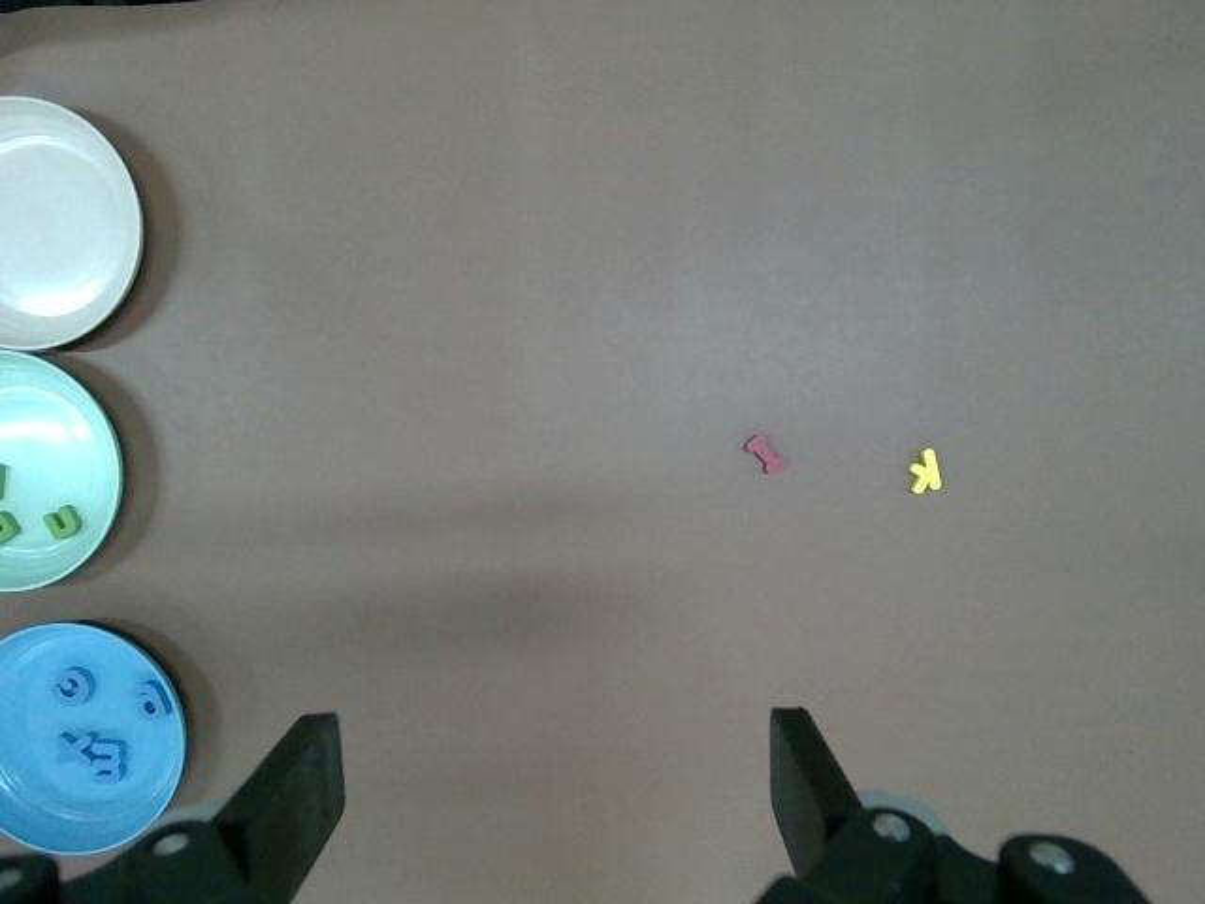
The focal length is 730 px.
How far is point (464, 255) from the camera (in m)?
0.59
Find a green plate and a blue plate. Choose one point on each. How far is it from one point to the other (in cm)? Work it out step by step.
Green plate: pixel (59, 422), depth ≈ 60.4 cm
Blue plate: pixel (59, 822), depth ≈ 61.9 cm
Difference across the image ≈ 34.2 cm
Depth difference = 61.9 - 60.4 = 1.5 cm
Total distance = √(difference across the image² + depth difference²) = √(34.2² + 1.5²) = 34.2 cm
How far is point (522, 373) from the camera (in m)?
0.59
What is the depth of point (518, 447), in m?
0.59
